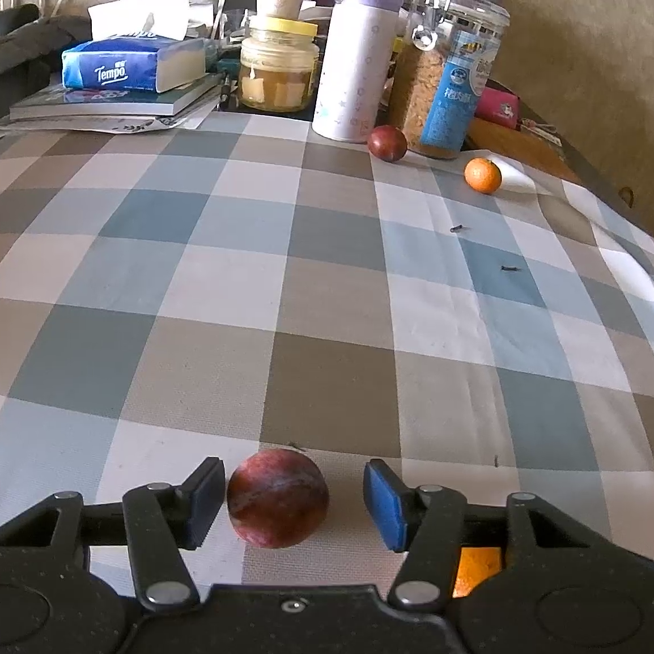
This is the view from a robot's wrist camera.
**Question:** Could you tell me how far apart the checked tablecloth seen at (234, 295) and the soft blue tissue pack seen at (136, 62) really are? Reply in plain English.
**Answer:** They're about 35.7 centimetres apart.

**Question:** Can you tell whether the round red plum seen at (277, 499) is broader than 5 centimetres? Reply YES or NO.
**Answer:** NO

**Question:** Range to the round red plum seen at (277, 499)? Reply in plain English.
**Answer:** The round red plum seen at (277, 499) sits about 13.0 centimetres away.

